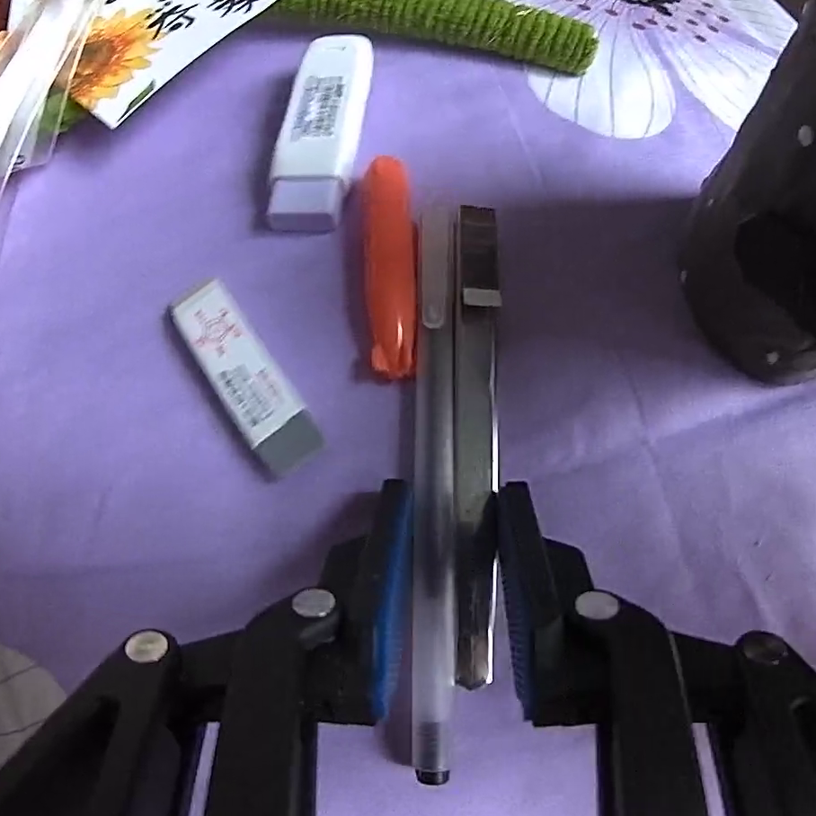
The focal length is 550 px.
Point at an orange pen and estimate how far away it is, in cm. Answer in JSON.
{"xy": [390, 269], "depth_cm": 13.9}
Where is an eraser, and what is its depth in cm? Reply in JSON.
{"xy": [244, 376], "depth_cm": 12.7}
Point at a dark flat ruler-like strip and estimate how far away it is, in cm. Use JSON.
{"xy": [478, 403], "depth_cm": 13.1}
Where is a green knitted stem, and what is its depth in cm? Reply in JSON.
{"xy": [451, 8], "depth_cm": 17.4}
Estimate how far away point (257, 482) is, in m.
0.126
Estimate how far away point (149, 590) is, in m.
0.113
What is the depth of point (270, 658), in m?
0.065
